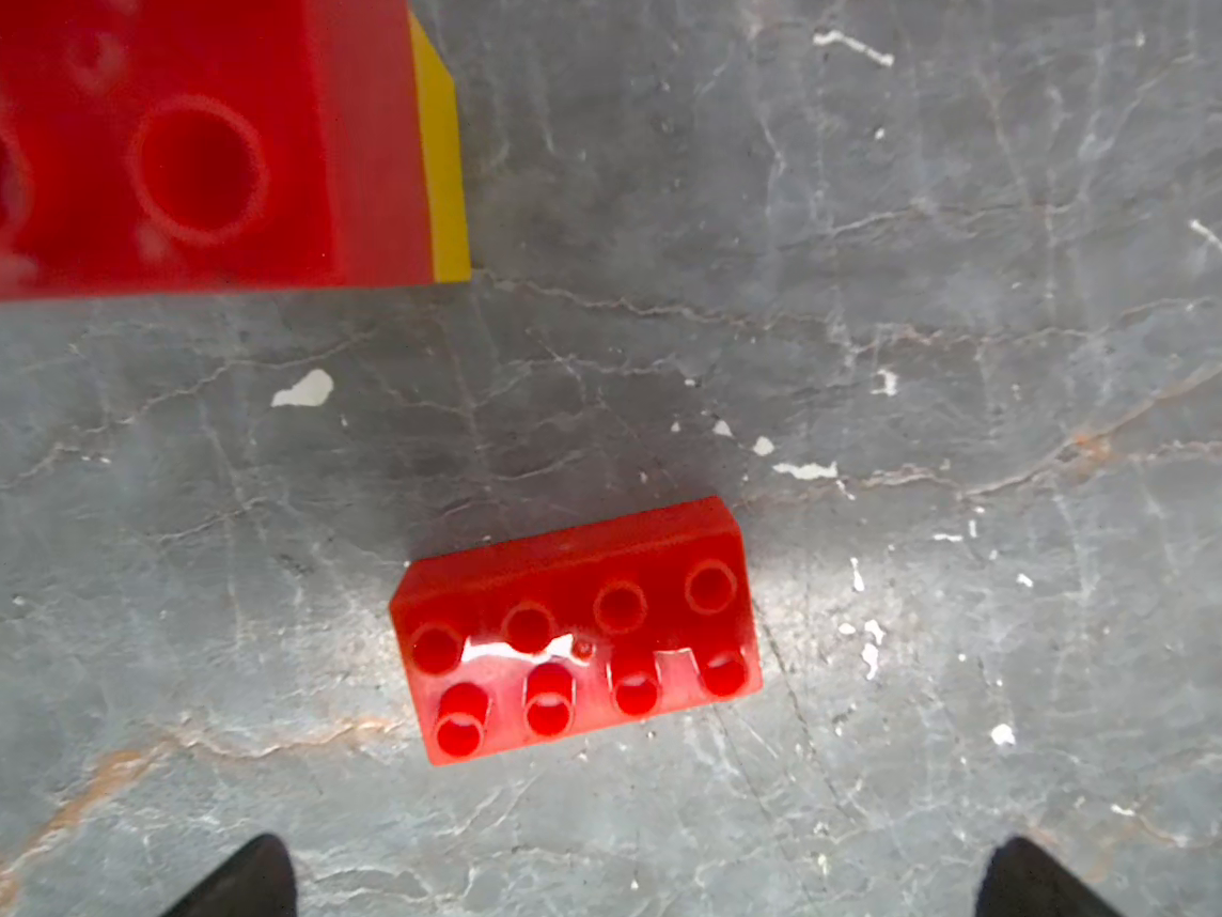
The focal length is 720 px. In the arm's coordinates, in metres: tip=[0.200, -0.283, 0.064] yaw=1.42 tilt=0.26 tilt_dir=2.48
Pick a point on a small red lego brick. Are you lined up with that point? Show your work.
Small red lego brick: at (577, 628)
Going straight down, the gripper lands at: (616, 704)
Offset right in the image ~ -0.007 m
Offset up in the image ~ 0.013 m
Image right, in the arm's axes = (cos(yaw), sin(yaw)) = (cos(1.42), sin(1.42)) = (0.150, 0.989)
Image up, in the arm's axes = (-sin(yaw), cos(yaw)) = (-0.989, 0.150)
Move = offset right * image right + offset up * image up = -0.007 * (0.150, 0.989) + 0.013 * (-0.989, 0.150) = (-0.014, -0.005) m
New position = tip + move = (0.200, -0.283) + (-0.014, -0.005) = (0.186, -0.288) m
Length of the move = sqrt((-0.014)**2 + (-0.005)**2) = 0.015 m
Lined up (within 0.02 m)? 0.015 < 0.02, so yes
